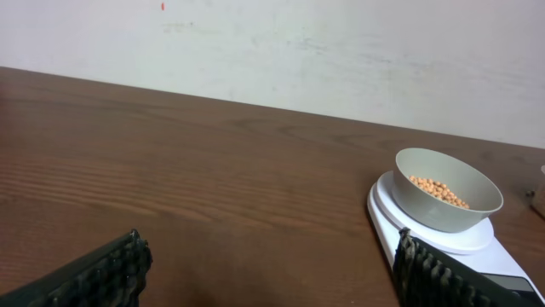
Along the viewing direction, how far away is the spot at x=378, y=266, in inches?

Around 11.8 inches

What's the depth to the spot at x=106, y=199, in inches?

Around 12.3 inches

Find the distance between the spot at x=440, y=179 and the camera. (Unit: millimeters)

Around 375 millimeters

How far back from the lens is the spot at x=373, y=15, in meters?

Around 0.527 meters

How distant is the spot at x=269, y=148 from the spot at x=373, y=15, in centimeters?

Around 32.9 centimeters

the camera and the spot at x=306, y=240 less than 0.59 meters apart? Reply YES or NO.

YES

